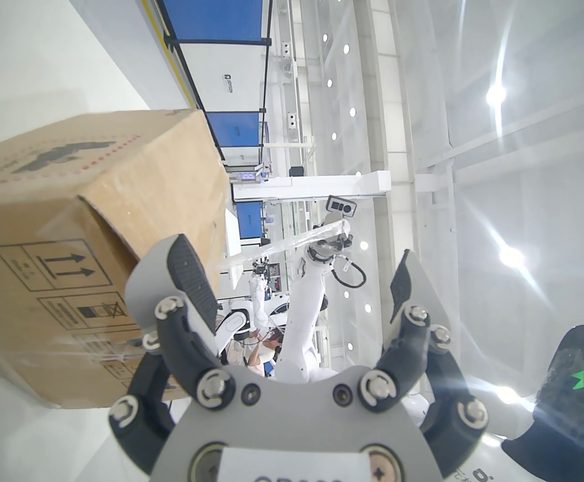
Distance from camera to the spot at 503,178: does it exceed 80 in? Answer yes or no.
yes
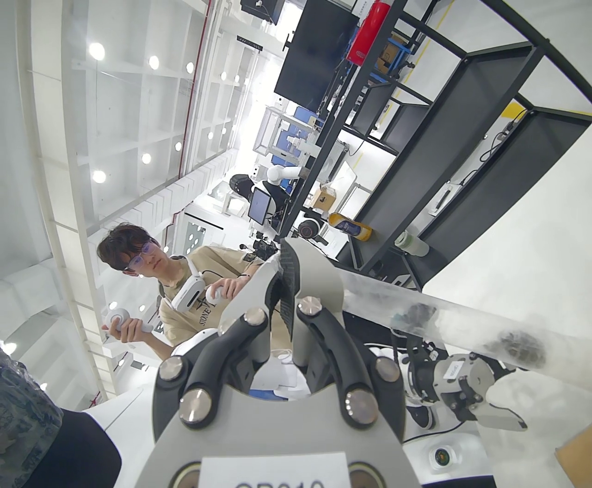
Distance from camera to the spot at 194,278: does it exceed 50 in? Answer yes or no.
no
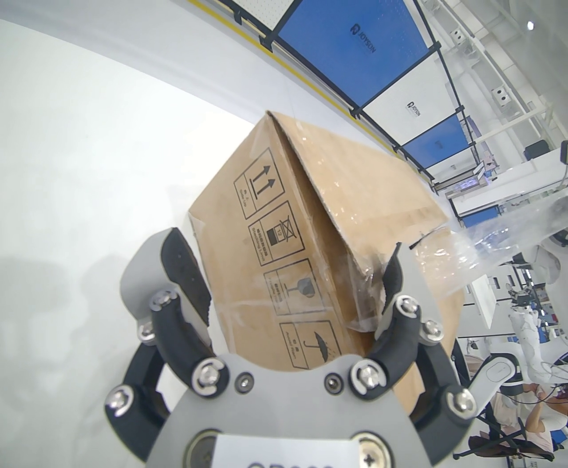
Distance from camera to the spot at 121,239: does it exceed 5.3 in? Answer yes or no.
yes
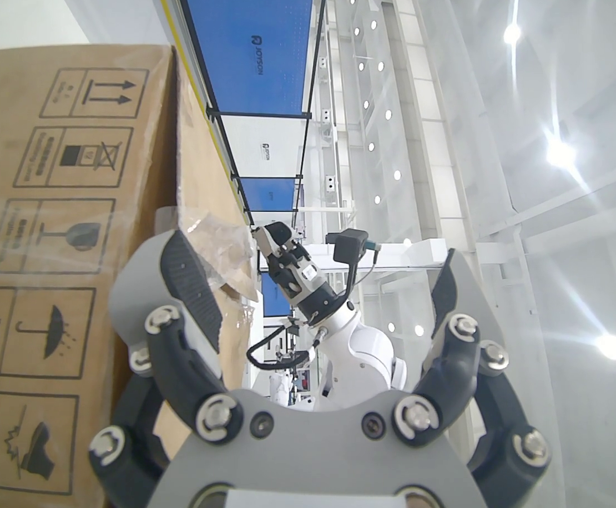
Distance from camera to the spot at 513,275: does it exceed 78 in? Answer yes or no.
yes
